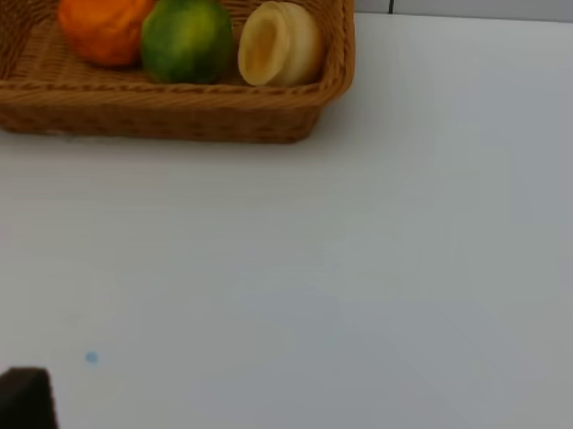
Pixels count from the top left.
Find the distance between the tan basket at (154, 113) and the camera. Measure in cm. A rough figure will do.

51cm

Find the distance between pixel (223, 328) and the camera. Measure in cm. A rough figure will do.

44cm

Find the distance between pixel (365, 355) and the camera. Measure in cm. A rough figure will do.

43cm

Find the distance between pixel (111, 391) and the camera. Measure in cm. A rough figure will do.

42cm

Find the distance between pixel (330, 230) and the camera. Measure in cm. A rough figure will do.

49cm

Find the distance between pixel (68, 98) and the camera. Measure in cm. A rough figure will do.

48cm

